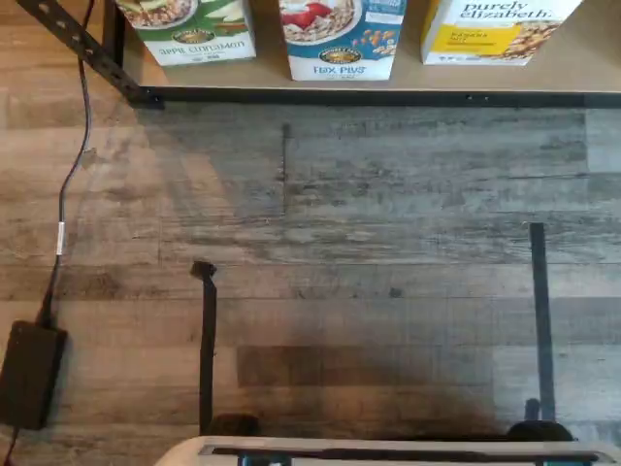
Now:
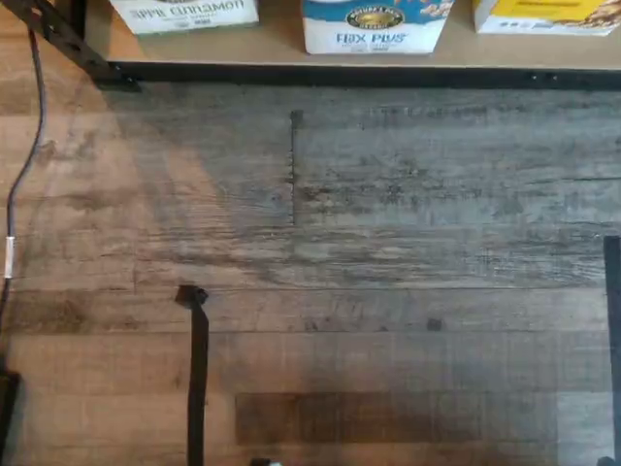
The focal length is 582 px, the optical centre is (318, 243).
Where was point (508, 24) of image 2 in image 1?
[446, 58]
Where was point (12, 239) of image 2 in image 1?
[62, 224]
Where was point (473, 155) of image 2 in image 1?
[427, 159]
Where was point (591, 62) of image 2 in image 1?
[512, 86]
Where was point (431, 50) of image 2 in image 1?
[387, 78]
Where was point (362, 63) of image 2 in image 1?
[335, 87]
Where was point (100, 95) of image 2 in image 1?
[132, 112]
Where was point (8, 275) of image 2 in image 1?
[59, 252]
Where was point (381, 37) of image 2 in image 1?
[347, 69]
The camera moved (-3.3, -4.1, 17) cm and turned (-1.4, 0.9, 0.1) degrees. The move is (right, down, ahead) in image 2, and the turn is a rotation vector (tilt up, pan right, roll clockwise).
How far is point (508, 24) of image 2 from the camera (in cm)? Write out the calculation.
In image 1: (446, 58)
Lens distortion: small
With the camera's turn undone = (446, 58) rotated by (1.4, -0.9, -0.1) degrees = (437, 43)
Shift in x = 437 − 508 = -71 px
Pixels from centre = 437 − 318 = 119 px
Depth = (focal length × move right − pixels from centre × move ahead) ÷ shift = (582 × (-3.3) − 119 × 17) ÷ (-71) = (-1920.6 − 2023) ÷ (-71) = -3943.6 ÷ (-71) = 55.5 cm
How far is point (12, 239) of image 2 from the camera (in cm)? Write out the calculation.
In image 1: (62, 224)
Lens distortion: small
With the camera's turn undone = (62, 224) rotated by (1.4, -0.9, -0.1) degrees = (51, 210)
Shift in x = 51 − 12 = 39 px
Pixels from centre = 51 − 318 = -267 px
Depth = (focal length × move right − pixels from centre × move ahead) ÷ shift = (582 × (-3.3) − (-267) × 17) ÷ 39 = (-1920.6 − (-4539)) ÷ 39 = 2618.4 ÷ 39 = 67.1 cm
